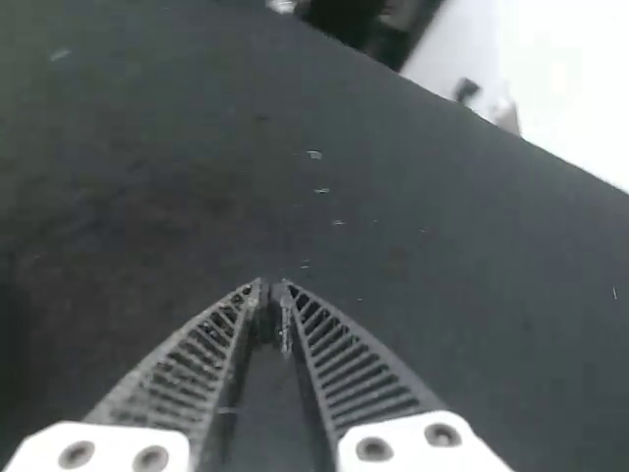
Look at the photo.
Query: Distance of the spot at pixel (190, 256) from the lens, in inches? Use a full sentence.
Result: The spot at pixel (190, 256) sits 9.8 inches from the camera.
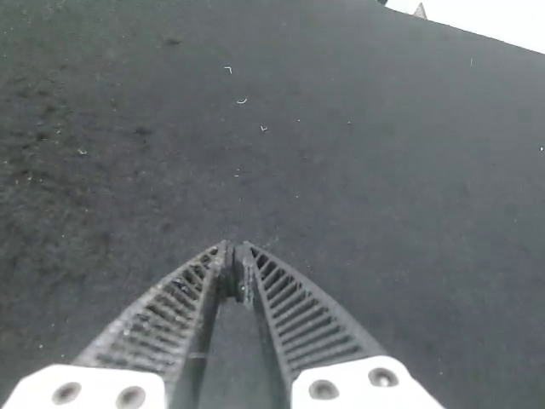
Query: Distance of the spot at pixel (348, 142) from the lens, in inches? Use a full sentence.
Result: The spot at pixel (348, 142) sits 10.5 inches from the camera.
